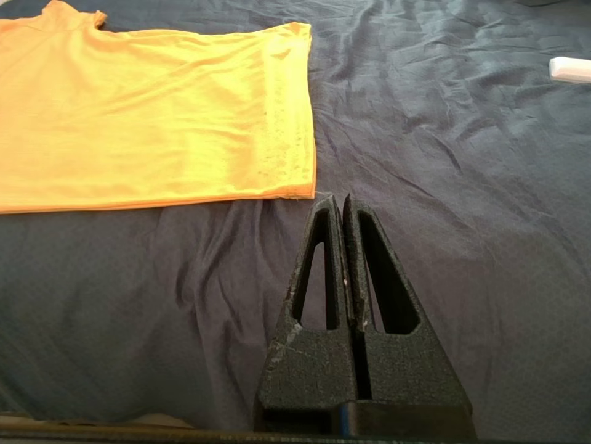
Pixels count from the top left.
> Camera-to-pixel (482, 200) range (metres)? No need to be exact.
0.31
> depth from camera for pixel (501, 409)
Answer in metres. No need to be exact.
0.25
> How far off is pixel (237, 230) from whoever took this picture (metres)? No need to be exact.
0.32
